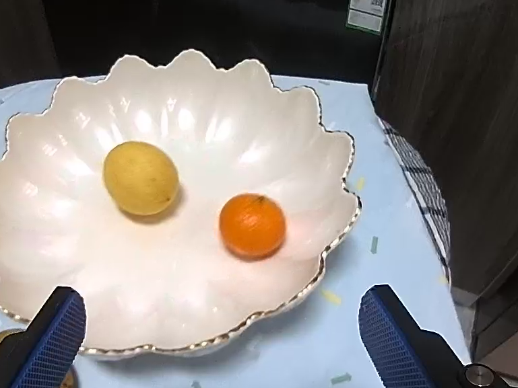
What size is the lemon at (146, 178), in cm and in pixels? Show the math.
Actual size ≈ 5.8 cm
Opposite edges: (103, 178), (178, 178)
Apparent size = 178 - 103 = 75 px
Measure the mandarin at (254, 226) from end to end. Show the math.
Actual size ≈ 4.6 cm
Opposite edges: (219, 226), (285, 226)
Apparent size = 285 - 219 = 66 px
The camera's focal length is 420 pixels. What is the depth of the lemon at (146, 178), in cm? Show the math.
Depth = focal length * actual size / apparent size = 420 * 5.8 / 75 = 32.5 cm
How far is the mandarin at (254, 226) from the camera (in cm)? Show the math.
Depth = focal length * actual size / apparent size = 420 * 4.6 / 66 = 29.3 cm
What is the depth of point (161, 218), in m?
0.331
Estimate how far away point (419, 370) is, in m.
0.074
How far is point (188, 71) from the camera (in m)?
0.382
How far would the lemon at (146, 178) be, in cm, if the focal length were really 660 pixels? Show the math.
Depth = focal length * actual size / apparent size = 660 * 5.8 / 75 = 51.0 cm
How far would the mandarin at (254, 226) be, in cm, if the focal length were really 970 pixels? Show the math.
Depth = focal length * actual size / apparent size = 970 * 4.6 / 66 = 67.6 cm
